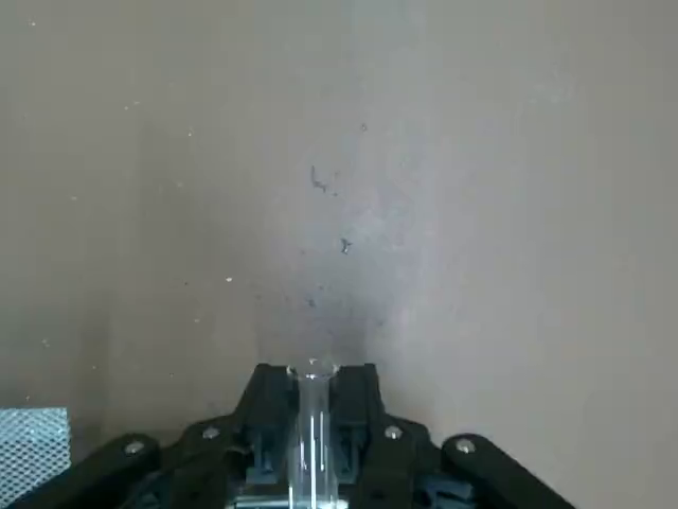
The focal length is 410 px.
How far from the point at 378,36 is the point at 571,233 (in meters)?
0.14

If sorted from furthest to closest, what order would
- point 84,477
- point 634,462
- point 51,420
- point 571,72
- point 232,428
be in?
1. point 571,72
2. point 634,462
3. point 51,420
4. point 232,428
5. point 84,477

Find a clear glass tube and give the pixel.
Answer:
[313,445]

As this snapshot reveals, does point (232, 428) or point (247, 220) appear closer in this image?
point (232, 428)

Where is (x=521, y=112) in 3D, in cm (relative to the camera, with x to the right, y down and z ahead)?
(9.2, -7.5, 21.0)

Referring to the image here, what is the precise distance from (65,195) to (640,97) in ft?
0.98

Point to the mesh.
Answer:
[32,452]

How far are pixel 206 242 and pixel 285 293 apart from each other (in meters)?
0.05

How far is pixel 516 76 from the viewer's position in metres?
0.21

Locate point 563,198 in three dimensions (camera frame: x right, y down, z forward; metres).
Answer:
(0.110, -0.030, 0.202)

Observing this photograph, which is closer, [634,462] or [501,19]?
[634,462]

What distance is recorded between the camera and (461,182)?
0.668 feet

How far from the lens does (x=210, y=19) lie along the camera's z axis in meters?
0.22

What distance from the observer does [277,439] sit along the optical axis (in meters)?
0.10

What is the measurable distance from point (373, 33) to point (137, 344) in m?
0.20

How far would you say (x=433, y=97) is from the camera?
211mm

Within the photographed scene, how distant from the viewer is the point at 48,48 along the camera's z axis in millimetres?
215

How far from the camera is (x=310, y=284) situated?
0.642ft

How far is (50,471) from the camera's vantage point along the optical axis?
0.16m
